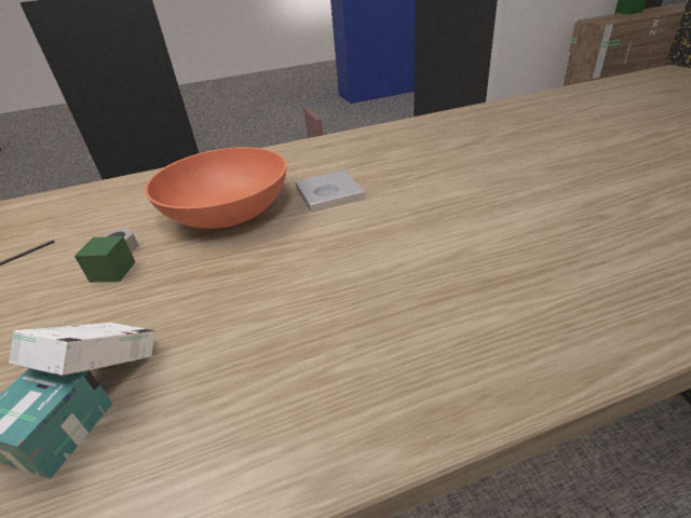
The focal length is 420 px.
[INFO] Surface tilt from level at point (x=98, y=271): 90 deg
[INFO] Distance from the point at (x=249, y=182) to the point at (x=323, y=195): 0.10 m
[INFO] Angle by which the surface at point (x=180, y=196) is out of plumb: 46 deg
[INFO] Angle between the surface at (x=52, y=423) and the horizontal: 90 deg
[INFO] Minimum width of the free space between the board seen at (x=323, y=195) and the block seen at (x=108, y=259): 0.19 m
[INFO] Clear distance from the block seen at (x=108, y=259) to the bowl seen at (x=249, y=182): 0.04 m
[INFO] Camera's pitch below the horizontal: 36 deg
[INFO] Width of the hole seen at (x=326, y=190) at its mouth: 0.03 m
